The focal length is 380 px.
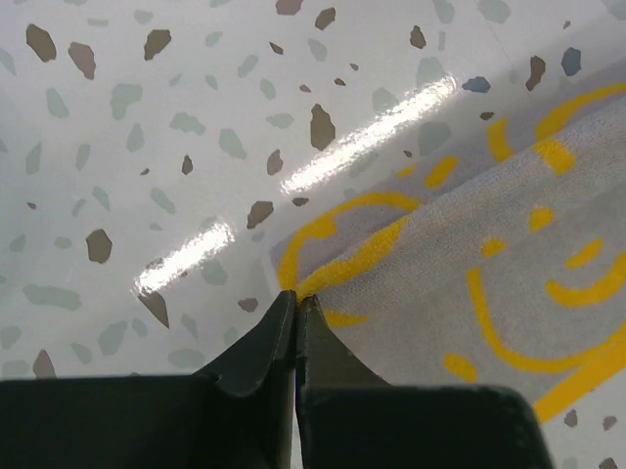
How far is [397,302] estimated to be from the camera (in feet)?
0.665

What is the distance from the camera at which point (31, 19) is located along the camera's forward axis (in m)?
0.201

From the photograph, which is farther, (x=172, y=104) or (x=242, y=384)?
(x=172, y=104)

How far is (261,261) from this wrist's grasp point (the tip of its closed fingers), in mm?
73

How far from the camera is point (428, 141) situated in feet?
0.707

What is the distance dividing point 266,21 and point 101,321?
7.53 inches

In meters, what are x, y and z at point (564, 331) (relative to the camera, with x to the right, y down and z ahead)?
(0.142, 0.055, 0.219)

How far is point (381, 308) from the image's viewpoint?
0.202 metres

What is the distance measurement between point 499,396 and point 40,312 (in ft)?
0.822

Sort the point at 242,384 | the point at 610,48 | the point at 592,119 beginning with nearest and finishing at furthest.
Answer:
1. the point at 242,384
2. the point at 592,119
3. the point at 610,48

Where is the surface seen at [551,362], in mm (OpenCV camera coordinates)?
(136, 73, 221)

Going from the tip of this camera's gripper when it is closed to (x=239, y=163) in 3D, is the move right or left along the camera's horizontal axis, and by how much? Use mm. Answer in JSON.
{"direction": "left", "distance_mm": 36}

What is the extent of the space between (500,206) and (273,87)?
0.448 ft

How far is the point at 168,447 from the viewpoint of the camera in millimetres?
30

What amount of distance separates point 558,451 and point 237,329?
0.211 metres

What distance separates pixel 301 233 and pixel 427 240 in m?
0.069

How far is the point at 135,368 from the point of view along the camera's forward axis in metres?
0.217

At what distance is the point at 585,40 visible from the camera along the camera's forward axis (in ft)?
0.707

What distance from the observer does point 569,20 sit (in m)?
0.214

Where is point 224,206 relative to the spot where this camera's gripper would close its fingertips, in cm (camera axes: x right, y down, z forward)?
(-4.5, -4.2, 6.5)

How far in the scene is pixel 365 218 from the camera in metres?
0.215

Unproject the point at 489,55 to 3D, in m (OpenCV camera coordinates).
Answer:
(0.096, -0.103, 0.214)

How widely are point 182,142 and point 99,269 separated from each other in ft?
0.280

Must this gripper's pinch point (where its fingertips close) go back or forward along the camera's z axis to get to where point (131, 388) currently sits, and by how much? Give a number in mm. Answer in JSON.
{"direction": "back", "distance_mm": 115}

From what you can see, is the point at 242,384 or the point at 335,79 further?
the point at 335,79

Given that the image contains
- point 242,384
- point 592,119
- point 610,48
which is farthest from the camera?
point 610,48
